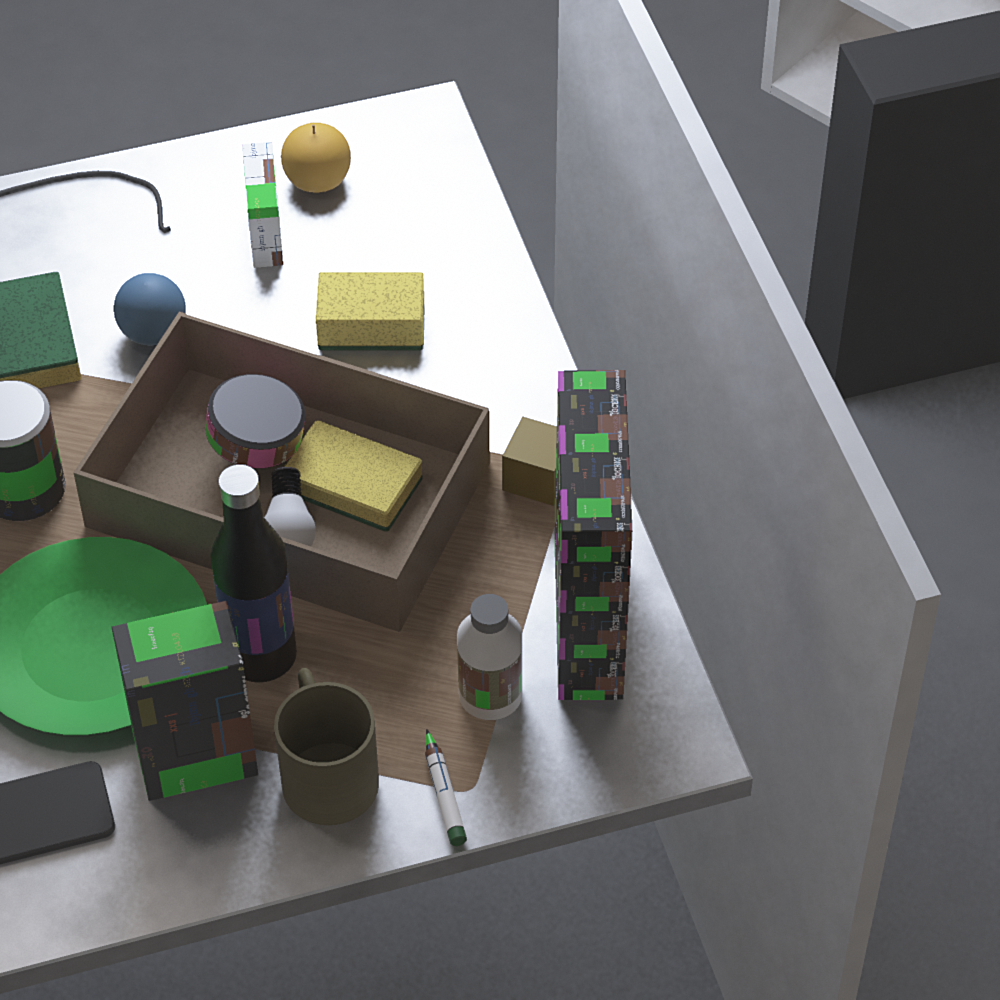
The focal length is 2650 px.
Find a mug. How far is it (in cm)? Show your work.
Position in the image: (326, 751)
Edge pixels: (321, 682), (332, 824)
Apparent size = sqrt((332 - 321)^2 + (824 - 682)^2) = 142 px
Real size: about 11.5 cm
Distance from the camera = focal length * real size / apparent size = 2650 * 11.5 / 142 = 214.6 cm
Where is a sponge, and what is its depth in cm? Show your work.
Position in the image: (355, 475)
Edge pixels: (295, 454), (409, 497)
Apparent size = sqrt((409 - 295)^2 + (497 - 454)^2) = 122 px
Real size: about 10.8 cm
Distance from the camera = focal length * real size / apparent size = 2650 * 10.8 / 122 = 234.6 cm
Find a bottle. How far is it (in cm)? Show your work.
Position in the image: (490, 659)
Edge pixels: (457, 657), (522, 657)
Apparent size = 522 - 457 = 65 px
Real size: about 5.2 cm
Distance from the camera = focal length * real size / apparent size = 2650 * 5.2 / 65 = 212.0 cm
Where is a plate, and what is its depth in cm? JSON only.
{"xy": [74, 629], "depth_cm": 223.8}
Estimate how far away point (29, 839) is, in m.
2.105
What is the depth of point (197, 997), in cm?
297.0
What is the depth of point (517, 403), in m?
2.398
